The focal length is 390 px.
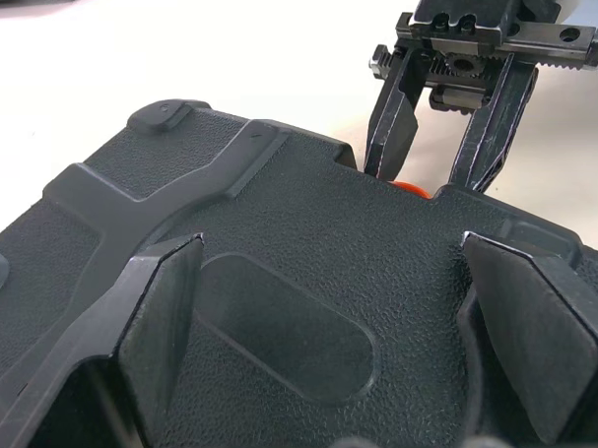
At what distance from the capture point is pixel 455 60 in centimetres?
15.8

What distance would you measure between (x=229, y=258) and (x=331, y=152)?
2.14 inches

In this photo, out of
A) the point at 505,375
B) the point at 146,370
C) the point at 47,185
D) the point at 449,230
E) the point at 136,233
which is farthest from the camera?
the point at 47,185

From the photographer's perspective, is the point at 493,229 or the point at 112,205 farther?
the point at 112,205

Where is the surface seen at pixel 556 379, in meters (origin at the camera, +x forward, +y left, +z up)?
(0.065, -0.044, -0.027)

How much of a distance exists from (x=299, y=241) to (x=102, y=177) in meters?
0.091

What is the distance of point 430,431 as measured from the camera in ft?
0.286

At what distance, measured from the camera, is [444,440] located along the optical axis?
0.276 ft

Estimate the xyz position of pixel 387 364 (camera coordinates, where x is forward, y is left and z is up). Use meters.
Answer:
(0.097, -0.022, -0.035)

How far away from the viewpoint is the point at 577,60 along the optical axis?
134 millimetres

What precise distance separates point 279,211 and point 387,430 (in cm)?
7.3

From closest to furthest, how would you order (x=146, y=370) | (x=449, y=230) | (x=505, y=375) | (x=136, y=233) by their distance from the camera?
(x=146, y=370), (x=505, y=375), (x=449, y=230), (x=136, y=233)

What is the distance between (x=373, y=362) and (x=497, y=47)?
0.121 metres

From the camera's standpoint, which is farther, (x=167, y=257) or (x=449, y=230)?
(x=449, y=230)

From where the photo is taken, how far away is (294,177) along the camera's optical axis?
141 mm

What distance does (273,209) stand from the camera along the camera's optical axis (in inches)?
5.24

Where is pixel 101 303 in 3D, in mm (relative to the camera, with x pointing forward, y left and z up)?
(68, 34, -14)

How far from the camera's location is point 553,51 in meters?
0.135

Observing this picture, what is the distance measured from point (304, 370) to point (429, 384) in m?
0.031

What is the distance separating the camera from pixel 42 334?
114 millimetres

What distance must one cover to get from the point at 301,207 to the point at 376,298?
0.041 m

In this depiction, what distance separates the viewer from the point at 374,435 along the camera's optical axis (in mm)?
88

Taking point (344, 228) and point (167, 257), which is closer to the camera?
point (167, 257)
